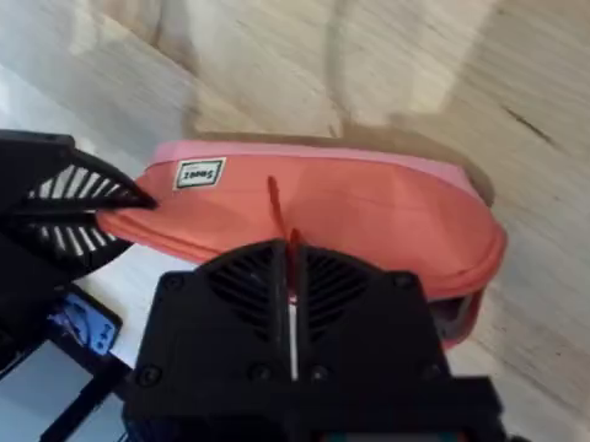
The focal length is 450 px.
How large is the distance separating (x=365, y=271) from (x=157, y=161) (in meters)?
0.196

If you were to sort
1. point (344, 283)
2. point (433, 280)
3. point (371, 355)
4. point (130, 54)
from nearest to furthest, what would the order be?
point (371, 355) < point (344, 283) < point (433, 280) < point (130, 54)

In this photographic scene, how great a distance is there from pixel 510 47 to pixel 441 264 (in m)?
0.110

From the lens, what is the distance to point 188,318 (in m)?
0.134

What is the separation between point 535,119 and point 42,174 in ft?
0.827

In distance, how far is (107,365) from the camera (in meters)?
1.514

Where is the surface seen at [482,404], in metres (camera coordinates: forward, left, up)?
(0.099, -0.041, -0.040)

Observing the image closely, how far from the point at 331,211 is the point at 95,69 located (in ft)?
0.697

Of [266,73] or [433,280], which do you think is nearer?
[433,280]

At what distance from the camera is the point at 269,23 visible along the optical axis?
0.254 m

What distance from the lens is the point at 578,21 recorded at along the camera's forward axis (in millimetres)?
202

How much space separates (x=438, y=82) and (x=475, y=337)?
17.5cm

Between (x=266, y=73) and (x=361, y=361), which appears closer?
(x=361, y=361)

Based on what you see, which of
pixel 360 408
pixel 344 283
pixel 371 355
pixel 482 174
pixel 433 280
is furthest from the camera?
pixel 482 174

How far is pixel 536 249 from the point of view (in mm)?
262

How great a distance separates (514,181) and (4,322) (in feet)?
1.458

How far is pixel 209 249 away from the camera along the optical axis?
0.222m

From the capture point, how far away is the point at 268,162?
256mm

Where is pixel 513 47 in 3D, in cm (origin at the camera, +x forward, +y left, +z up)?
(21.7, -10.5, 8.4)

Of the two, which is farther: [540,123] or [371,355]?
[540,123]

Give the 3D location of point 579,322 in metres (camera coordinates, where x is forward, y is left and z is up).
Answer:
(0.275, -0.171, -0.061)

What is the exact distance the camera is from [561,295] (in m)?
0.271

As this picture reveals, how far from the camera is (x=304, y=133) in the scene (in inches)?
11.03
